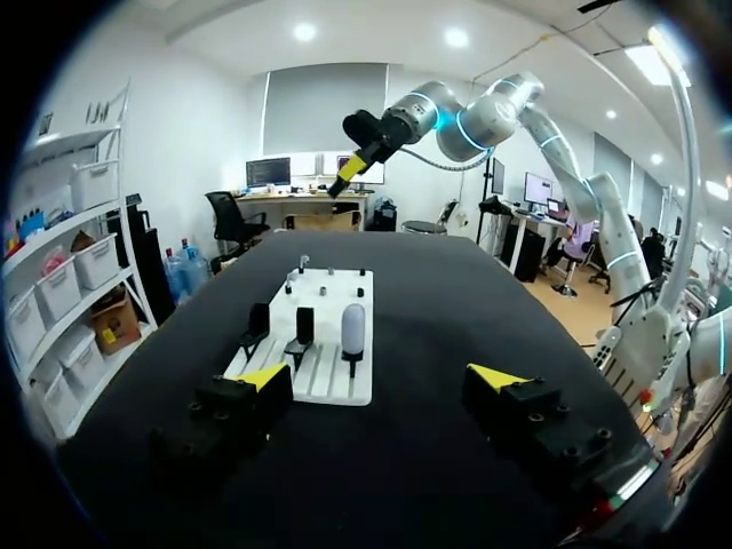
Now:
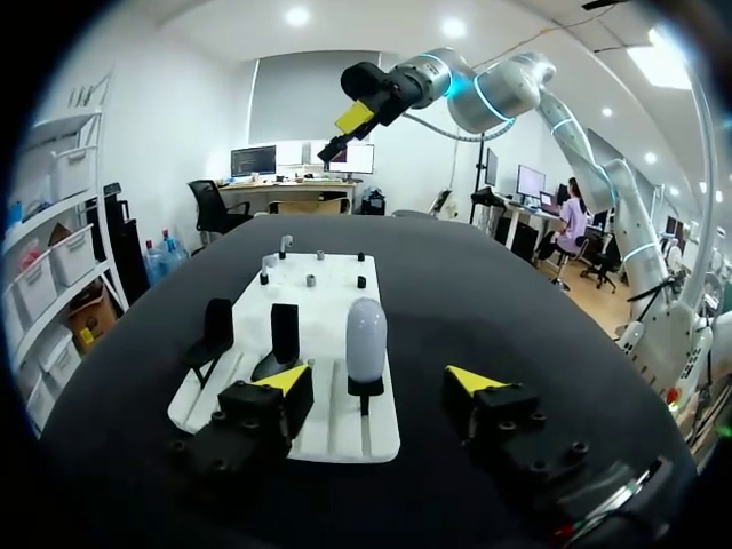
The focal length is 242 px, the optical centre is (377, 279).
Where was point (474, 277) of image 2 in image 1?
[454, 288]
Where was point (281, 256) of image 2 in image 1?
[300, 272]
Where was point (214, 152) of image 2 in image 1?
[229, 163]
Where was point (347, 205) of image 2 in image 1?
[358, 217]
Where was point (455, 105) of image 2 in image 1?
[442, 138]
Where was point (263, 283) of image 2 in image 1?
[287, 292]
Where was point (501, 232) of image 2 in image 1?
[509, 240]
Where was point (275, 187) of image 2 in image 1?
[290, 198]
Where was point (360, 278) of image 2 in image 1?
[359, 289]
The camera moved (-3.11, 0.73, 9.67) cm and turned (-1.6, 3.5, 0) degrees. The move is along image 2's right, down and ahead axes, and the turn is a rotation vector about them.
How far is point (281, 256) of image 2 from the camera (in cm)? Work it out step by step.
Match in image 1: (300, 272)
Lens distortion: small
Corrected for the turn = (300, 272) rotated by (1.6, -3.5, 0) degrees = (283, 265)
Shift in y = 265 - 256 = 9 px, too small to triangulate
Estimated depth ≈ 34.2 cm
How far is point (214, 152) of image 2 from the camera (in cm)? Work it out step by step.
Match in image 1: (229, 163)
Lens distortion: too large to triangulate
Estimated depth ≈ 202.7 cm
